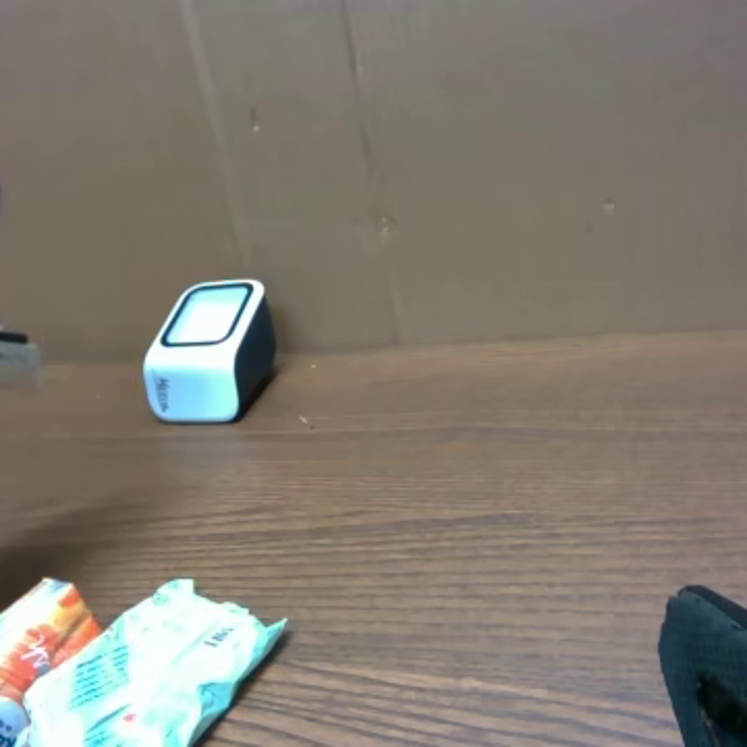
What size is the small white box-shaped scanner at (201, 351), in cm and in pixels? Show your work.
True span ~ 11.3 cm
Edge pixels: (148, 351), (274, 351)
Apparent span = 274 - 148 = 126 px
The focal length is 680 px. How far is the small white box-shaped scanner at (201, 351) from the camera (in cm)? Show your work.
Distance from the camera = focal length * true span / apparent span = 680 * 11.3 / 126 = 61.0 cm
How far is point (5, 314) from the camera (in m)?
0.813
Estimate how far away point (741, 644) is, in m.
0.076
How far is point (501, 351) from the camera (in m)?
0.608
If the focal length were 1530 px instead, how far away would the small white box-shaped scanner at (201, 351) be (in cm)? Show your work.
Distance from the camera = focal length * true span / apparent span = 1530 * 11.3 / 126 = 137.2 cm
